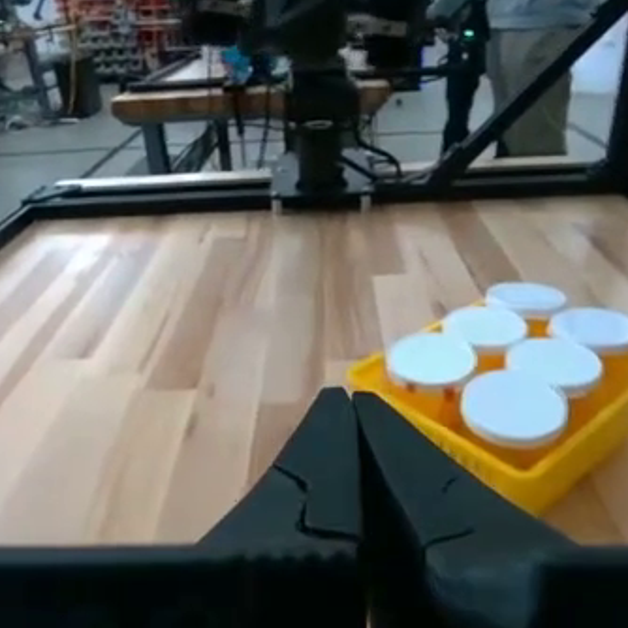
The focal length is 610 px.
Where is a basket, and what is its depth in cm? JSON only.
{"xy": [533, 486], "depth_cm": 26.7}
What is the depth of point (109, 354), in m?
0.465
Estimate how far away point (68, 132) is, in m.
4.736
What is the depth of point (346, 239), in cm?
64.9
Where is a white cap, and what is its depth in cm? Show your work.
Pixel: (512, 407)
Edges: (461, 409), (566, 409)
Size in pixels = 566 - 461 = 105 px
True size: about 4.6 cm
Distance = focal length * true size / size in pixels = 610 * 4.6 / 105 = 26.7 cm
